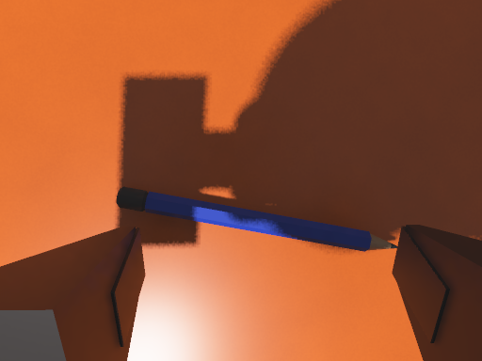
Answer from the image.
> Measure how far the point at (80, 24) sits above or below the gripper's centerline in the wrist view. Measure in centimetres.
up by 5.4 centimeters
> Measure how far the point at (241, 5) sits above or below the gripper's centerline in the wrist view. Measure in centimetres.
up by 6.0 centimeters
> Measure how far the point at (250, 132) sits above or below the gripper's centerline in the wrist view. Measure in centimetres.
up by 2.1 centimeters
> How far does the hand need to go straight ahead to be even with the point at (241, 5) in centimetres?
5.4 centimeters
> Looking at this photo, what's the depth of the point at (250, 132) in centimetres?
13.6 centimeters
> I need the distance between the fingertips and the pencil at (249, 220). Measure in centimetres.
2.2 centimeters
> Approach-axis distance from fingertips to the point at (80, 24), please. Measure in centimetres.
5.1 centimeters
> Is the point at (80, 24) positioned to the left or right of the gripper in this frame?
left
